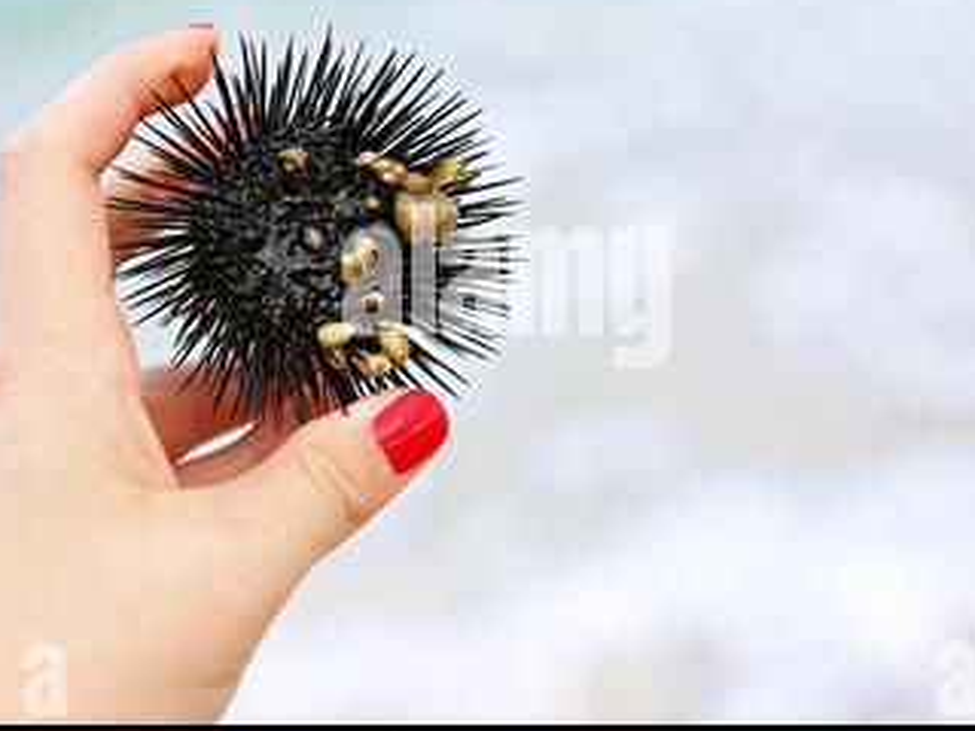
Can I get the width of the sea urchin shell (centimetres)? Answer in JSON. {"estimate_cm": 7.0}
